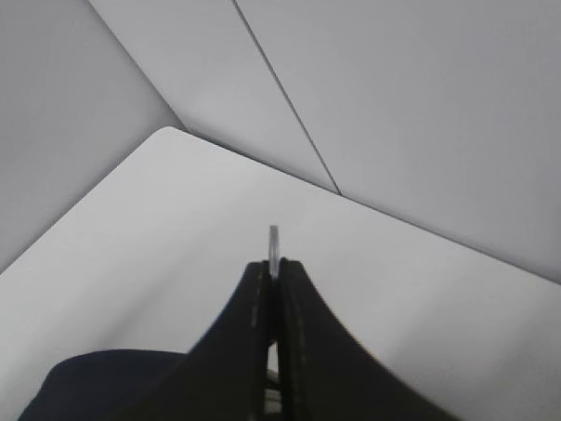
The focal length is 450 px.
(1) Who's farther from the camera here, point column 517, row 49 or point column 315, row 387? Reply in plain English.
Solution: Point column 517, row 49 is further.
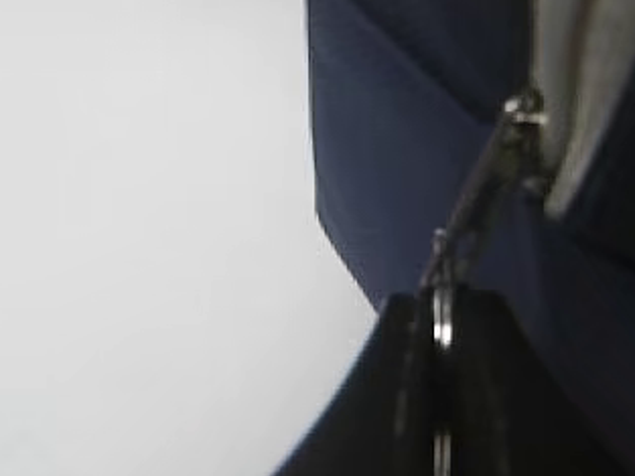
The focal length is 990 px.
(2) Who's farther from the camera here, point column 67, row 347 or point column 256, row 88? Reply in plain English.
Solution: Point column 256, row 88 is further.
